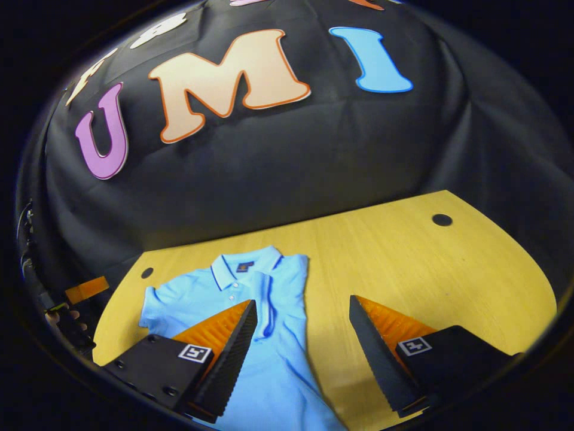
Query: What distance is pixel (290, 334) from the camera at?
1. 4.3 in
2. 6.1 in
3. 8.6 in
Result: 3. 8.6 in
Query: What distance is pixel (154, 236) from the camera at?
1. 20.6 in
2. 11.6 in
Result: 1. 20.6 in
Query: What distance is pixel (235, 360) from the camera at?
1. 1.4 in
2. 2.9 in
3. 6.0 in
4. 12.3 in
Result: 2. 2.9 in
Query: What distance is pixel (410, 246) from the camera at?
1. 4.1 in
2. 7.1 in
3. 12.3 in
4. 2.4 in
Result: 3. 12.3 in
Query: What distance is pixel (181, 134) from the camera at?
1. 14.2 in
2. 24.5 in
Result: 1. 14.2 in
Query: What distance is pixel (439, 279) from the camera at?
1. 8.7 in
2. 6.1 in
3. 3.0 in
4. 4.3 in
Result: 1. 8.7 in
